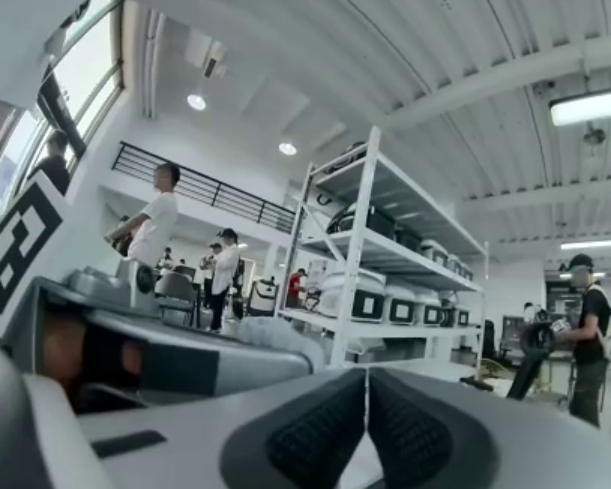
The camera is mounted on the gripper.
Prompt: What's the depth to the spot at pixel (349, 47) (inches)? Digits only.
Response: 55.5

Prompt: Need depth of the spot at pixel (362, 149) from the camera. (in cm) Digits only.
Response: 110.8

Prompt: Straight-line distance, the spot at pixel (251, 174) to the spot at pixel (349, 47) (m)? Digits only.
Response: 5.565

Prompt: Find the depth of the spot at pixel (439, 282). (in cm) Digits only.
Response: 176.8

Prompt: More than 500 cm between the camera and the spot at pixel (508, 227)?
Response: no

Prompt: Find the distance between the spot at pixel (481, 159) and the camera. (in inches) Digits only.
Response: 78.0

